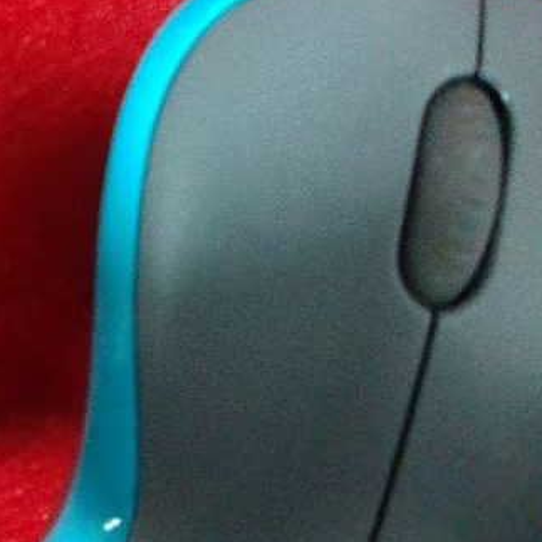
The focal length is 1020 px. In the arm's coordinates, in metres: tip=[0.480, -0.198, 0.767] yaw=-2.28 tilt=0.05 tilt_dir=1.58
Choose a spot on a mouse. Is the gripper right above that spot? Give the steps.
Mouse: pixel (393, 234)
Where the gripper would land: (176, 479)
Gap right in the image: about 0.019 m
Gap up in the image: about 0.038 m
Image right, in the arm's axes = (cos(yaw), sin(yaw)) = (cos(-2.28), sin(-2.28)) = (-0.651, -0.759)
Image up, in the arm's axes = (-sin(yaw), cos(yaw)) = (0.759, -0.651)
Move = gap right * image right + gap up * image up = 0.019 * (-0.651, -0.759) + 0.038 * (0.759, -0.651) = (0.016, -0.039) m
Goal = tip + move = (0.480, -0.198) + (0.016, -0.039) = (0.496, -0.237) m
Distance to move = sqrt(0.016^2 + (-0.039)^2) = 0.042 m
Lined up (within 0.02 m)? 0.042 >= 0.02, so no
